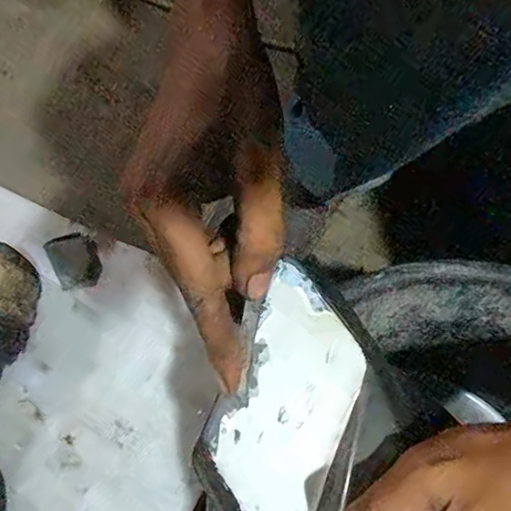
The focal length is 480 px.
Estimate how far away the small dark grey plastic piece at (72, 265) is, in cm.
49.7
